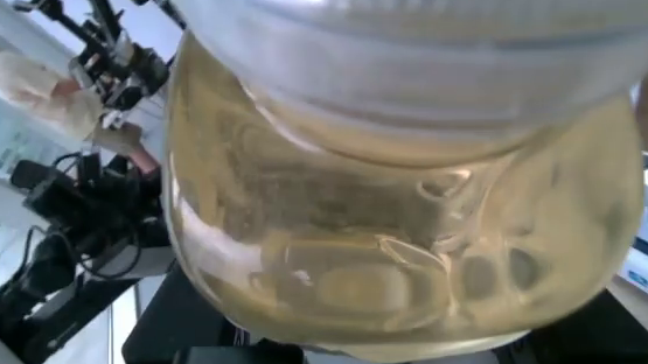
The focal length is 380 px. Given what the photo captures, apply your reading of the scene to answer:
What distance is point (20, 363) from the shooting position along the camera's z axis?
1.959 ft

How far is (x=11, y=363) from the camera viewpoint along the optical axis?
0.591 meters

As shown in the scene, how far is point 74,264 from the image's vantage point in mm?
586

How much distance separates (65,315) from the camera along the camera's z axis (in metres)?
0.605

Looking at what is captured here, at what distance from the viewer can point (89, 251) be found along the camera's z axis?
569 mm

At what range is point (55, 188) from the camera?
54.8cm

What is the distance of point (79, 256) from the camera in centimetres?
57.2

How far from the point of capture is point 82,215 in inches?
22.41
